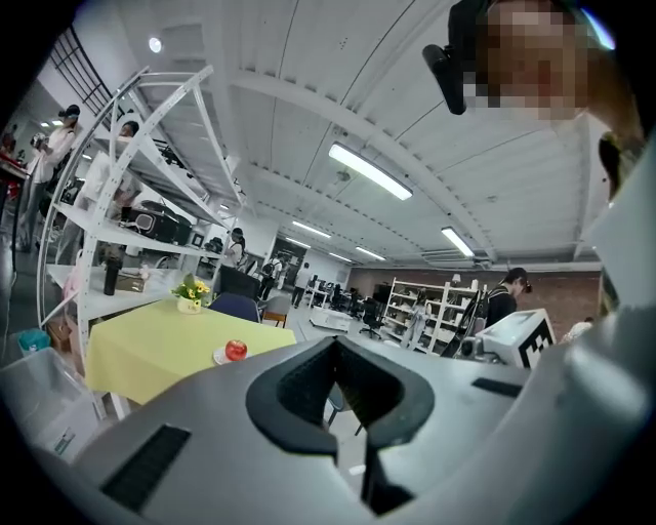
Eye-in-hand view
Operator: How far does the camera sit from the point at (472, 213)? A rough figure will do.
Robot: 7 ft
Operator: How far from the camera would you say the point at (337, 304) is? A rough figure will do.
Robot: 16 ft
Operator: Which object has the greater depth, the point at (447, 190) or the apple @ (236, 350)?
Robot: The point at (447, 190)
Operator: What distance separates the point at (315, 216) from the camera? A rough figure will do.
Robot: 15 ft
